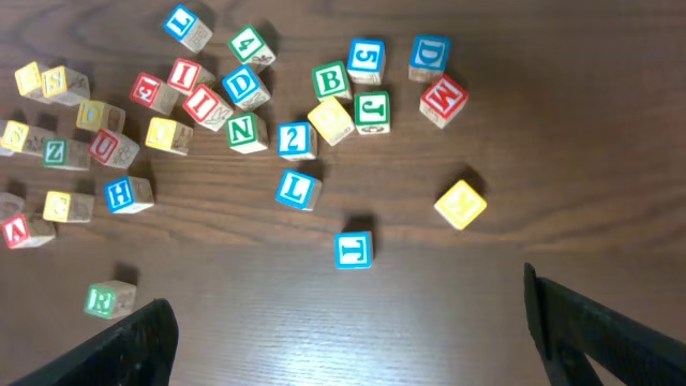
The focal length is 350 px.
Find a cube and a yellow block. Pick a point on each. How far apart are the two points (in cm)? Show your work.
Cube: at (130, 196), depth: about 34.7 cm
Yellow block: at (56, 212), depth: about 36.2 cm
Gap in the image plane: about 8.9 cm
Depth gap = 36.2 - 34.7 = 1.5 cm
Total distance = sqrt(gap in the image plane^2 + depth gap^2) = sqrt(8.9^2 + 1.5^2) = 9.0 cm
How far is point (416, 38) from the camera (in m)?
0.308
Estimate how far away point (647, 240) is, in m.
0.288
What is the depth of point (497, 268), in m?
0.307
